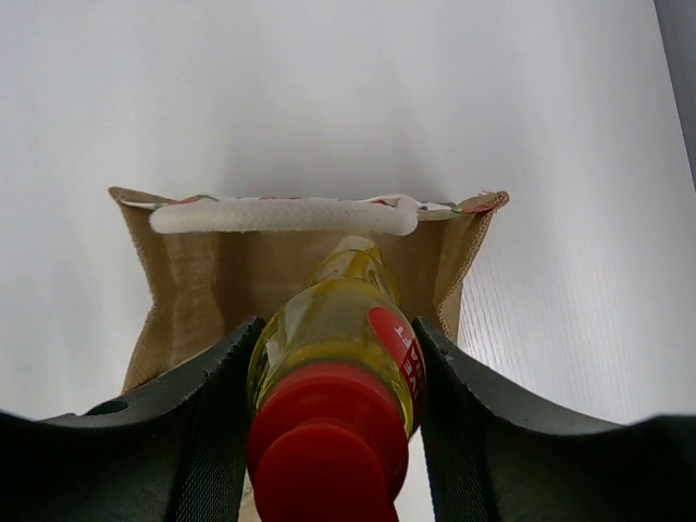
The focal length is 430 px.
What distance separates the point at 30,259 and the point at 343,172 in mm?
313

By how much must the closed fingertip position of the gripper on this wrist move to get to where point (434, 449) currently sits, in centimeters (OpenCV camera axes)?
(2.6, 2.8, -3.8)

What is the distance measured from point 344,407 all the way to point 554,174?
14.19 inches

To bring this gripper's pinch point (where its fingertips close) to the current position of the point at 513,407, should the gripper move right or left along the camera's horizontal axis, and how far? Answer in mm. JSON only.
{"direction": "right", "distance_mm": 33}

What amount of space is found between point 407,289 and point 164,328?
19.5 centimetres

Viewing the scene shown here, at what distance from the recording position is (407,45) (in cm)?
38.1

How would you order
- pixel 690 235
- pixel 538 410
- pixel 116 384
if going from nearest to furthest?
pixel 538 410, pixel 690 235, pixel 116 384

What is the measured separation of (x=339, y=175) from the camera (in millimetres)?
386

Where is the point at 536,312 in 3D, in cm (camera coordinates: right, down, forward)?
(16.7, 4.2, 37.5)

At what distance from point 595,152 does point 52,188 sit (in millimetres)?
504

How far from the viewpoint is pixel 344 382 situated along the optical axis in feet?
0.275

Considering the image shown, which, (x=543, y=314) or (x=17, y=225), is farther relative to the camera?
(x=17, y=225)

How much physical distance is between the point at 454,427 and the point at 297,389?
0.036 metres

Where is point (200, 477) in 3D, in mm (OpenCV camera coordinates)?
(-28, 41, 81)

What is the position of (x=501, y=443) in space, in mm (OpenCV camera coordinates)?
(23, 27, 65)

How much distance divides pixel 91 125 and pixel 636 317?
0.530 meters

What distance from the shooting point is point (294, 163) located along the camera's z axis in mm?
389

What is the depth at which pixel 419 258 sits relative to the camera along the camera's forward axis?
36.7cm

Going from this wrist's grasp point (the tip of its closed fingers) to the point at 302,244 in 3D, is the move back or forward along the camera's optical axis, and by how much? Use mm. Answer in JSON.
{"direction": "forward", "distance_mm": 231}

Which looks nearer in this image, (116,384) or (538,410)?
(538,410)

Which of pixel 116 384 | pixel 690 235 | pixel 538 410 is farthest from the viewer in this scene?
pixel 116 384

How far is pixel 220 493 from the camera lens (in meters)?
0.094

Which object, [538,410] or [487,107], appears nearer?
[538,410]

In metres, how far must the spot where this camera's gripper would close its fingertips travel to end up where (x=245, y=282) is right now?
0.252

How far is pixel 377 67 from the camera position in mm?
383

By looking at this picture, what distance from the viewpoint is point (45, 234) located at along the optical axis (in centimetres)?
40.7

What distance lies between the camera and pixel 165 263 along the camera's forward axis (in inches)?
10.63
